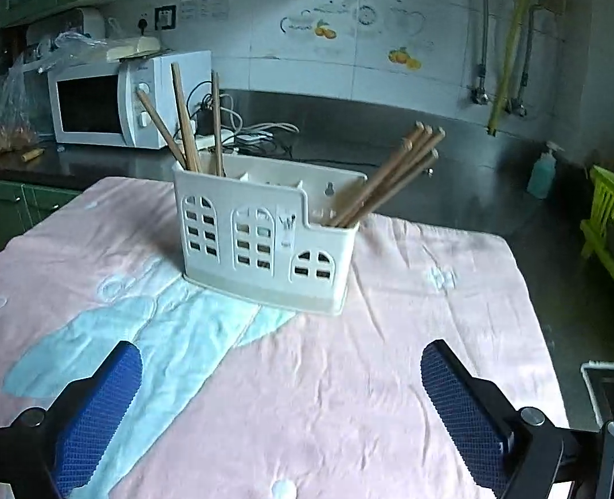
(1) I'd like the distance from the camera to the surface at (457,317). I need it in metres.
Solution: 0.391 metres
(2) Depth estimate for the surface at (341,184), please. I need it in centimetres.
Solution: 35.9 centimetres
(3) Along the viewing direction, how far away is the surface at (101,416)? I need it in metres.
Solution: 0.075 metres
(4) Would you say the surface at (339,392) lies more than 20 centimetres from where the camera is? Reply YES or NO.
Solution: YES
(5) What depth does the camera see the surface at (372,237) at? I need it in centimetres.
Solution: 52.3 centimetres
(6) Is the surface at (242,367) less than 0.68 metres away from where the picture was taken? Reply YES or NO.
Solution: YES
